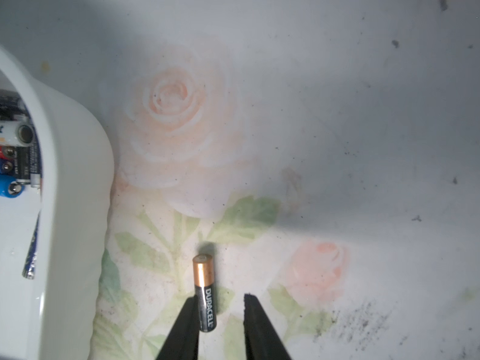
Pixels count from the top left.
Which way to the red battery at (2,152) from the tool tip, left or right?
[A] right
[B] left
B
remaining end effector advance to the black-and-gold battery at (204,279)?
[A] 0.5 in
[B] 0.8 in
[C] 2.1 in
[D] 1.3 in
D
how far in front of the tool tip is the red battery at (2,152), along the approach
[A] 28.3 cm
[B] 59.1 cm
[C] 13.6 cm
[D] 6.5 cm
D
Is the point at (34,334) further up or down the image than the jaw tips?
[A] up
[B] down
B
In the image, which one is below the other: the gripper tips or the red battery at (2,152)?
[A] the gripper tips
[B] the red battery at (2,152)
A
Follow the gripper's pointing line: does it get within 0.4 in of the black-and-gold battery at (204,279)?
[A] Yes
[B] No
B
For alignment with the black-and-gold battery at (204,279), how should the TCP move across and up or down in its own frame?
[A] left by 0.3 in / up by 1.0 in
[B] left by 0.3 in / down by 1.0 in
B
